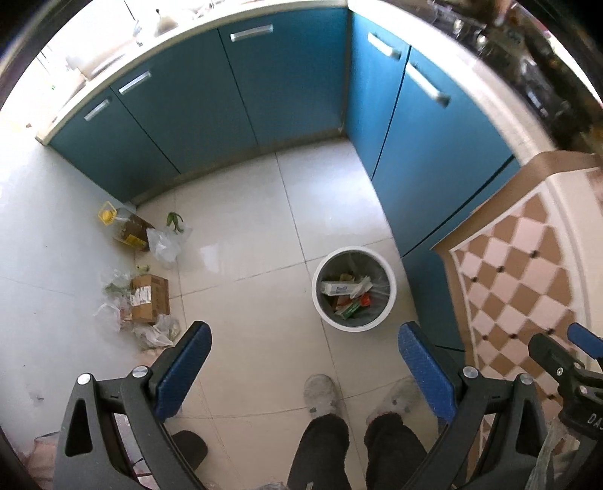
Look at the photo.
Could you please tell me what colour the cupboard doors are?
Blue
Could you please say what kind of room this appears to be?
A kitchen
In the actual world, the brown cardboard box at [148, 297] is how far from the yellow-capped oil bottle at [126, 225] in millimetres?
Around 348 millimetres.
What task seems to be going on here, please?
It isn't certain, but it may be tidying up or putting rubbish in the bin.
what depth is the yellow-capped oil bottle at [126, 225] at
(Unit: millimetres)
Around 801 millimetres.
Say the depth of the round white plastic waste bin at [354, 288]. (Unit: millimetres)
Around 718 millimetres.
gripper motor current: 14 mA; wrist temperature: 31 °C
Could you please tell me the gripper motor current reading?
14 mA
